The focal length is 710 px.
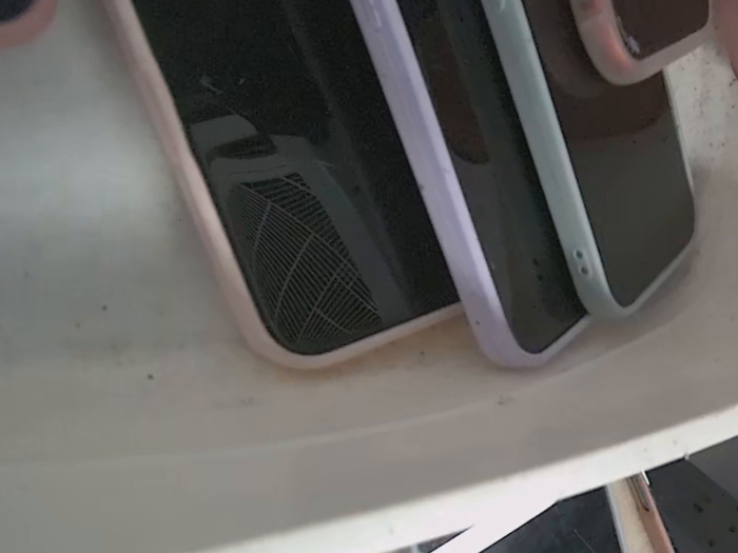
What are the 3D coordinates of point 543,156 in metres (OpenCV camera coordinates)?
(0.047, -0.030, 0.196)

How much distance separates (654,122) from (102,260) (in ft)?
0.491

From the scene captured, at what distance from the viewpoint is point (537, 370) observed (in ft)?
0.631

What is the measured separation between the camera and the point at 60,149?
0.584ft

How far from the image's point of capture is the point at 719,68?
9.74 inches

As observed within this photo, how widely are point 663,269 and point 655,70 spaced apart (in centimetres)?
5.4

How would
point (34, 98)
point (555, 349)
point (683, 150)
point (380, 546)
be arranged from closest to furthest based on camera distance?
point (380, 546) < point (34, 98) < point (555, 349) < point (683, 150)

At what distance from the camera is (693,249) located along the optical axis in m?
0.229

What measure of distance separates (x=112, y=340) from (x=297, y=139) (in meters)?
0.059

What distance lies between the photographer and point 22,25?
16.9 cm

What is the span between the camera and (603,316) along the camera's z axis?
0.206 metres

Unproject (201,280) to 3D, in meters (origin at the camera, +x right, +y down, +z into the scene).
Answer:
(-0.036, 0.003, 0.187)

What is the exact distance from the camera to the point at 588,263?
0.200 meters

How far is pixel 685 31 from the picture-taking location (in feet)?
0.680

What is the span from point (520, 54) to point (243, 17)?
0.205ft

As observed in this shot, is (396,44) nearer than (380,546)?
No

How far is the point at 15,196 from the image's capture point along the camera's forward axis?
175 millimetres

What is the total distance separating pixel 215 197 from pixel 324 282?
0.028 meters

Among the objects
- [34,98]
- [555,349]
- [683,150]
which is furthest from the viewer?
[683,150]

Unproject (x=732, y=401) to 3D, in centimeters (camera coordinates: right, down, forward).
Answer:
(8.7, 2.6, 15.6)

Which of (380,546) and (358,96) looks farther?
(358,96)

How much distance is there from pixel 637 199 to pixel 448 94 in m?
0.066
